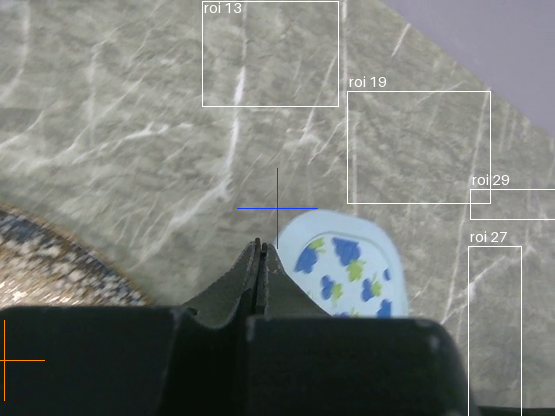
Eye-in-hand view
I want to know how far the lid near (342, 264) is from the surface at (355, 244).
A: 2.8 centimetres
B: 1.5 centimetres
B: 1.5 centimetres
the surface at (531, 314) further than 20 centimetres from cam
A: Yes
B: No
A: Yes
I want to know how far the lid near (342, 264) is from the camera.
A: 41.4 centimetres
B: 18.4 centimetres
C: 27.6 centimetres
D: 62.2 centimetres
B: 18.4 centimetres
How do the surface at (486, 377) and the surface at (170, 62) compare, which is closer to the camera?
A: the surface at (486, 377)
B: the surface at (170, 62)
B: the surface at (170, 62)
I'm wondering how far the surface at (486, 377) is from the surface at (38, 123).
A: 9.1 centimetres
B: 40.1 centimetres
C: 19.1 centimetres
B: 40.1 centimetres
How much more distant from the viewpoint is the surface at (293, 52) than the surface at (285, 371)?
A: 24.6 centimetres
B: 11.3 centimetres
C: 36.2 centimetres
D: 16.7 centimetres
A: 24.6 centimetres
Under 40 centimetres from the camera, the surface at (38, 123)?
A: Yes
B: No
A: Yes
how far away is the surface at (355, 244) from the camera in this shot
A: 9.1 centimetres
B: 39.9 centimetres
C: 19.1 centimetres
C: 19.1 centimetres
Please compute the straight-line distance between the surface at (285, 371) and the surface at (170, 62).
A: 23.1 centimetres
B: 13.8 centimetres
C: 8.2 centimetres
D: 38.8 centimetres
A: 23.1 centimetres
